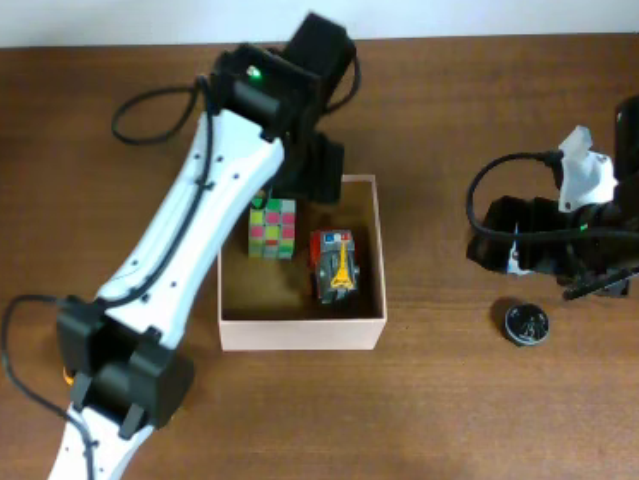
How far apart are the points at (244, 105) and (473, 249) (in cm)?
29.5
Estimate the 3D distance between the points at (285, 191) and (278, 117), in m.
0.19
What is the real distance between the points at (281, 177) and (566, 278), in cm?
26.8
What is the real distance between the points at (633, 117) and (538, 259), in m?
0.14
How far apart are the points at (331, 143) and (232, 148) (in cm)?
24.1
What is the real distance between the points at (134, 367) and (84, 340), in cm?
4.3
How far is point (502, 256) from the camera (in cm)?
69.2
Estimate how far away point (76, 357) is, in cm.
59.9
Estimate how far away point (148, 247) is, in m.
0.57
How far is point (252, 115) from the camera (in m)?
0.58
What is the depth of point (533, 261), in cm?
66.9
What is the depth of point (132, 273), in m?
0.57
